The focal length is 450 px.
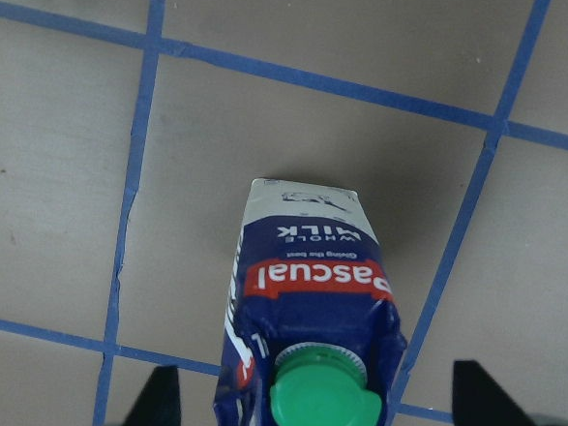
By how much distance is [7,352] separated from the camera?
36.8 cm

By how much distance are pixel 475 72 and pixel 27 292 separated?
0.367m

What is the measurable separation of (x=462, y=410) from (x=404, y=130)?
0.206 m

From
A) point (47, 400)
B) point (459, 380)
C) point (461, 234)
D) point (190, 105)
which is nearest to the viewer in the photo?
point (459, 380)

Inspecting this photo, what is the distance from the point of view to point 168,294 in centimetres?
34.9

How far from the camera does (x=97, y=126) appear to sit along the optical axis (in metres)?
0.309

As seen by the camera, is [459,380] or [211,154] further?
[211,154]

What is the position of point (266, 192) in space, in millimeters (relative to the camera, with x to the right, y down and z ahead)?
(-11, -13, 273)

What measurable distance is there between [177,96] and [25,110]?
0.107 metres

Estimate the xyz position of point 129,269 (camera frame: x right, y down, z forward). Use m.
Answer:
(-0.118, 0.043, 0.343)

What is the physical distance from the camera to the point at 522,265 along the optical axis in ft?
1.099

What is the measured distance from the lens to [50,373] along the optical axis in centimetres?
37.4

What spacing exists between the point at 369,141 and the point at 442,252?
101 mm

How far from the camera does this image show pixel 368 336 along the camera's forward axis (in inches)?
5.89

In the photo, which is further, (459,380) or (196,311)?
(196,311)

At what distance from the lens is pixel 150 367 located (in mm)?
370

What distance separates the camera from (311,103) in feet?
0.988

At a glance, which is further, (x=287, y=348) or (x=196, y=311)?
(x=196, y=311)

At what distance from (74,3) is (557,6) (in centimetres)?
30.8

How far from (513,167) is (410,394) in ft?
0.657

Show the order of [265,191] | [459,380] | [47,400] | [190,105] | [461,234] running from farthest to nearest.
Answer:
[47,400] > [461,234] > [190,105] > [265,191] > [459,380]

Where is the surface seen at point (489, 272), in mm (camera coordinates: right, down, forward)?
(154, 45, 337)

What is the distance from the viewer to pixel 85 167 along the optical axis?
0.318 meters
